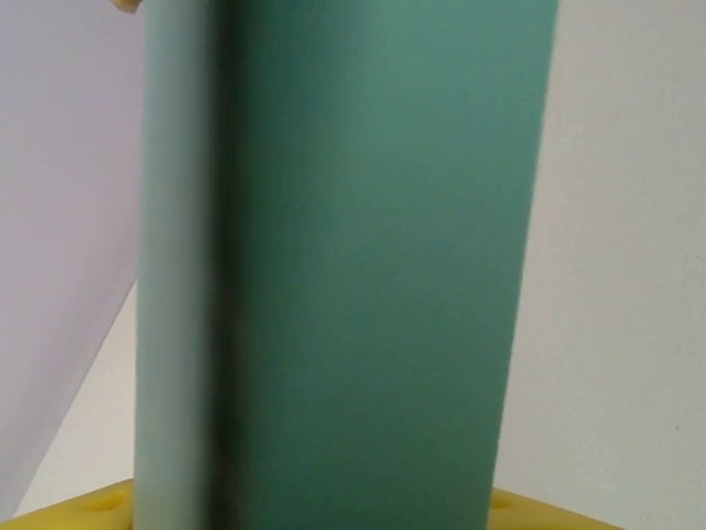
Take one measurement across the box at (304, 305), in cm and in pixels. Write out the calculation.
Physical span ≈ 4.3 cm
Opposite edges: (138, 302), (516, 310)
Span in pixels = sqrt((516 - 138)^2 + (310 - 302)^2) = 378 px
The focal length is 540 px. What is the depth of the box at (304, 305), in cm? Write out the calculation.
Depth = focal length * physical span / span in pixels = 540 * 4.3 / 378 = 6.1 cm
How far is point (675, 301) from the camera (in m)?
0.209
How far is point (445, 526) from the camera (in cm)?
6.2
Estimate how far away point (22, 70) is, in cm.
49.5
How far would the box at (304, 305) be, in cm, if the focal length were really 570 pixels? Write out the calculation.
Depth = focal length * physical span / span in pixels = 570 * 4.3 / 378 = 6.5 cm
